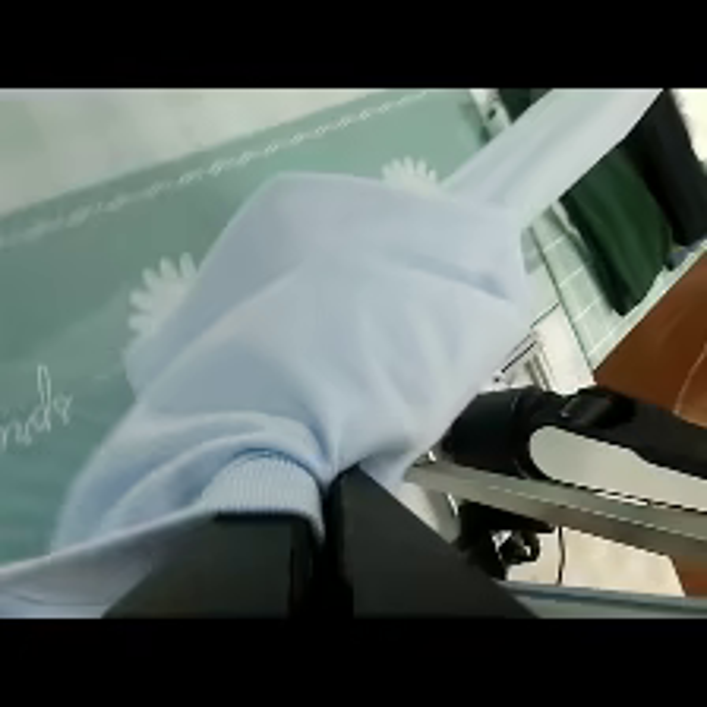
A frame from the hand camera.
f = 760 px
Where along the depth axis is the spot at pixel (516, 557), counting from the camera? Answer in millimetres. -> Close to 751 millimetres.
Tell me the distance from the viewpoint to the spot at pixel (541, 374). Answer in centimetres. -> 87.1 centimetres.
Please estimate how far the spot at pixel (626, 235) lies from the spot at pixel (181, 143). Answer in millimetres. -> It comes to 650 millimetres.
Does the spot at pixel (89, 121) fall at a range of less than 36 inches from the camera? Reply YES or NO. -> YES
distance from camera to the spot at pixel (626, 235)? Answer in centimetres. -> Somewhere near 101.6 centimetres.
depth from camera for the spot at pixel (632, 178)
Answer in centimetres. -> About 105.7 centimetres from the camera.
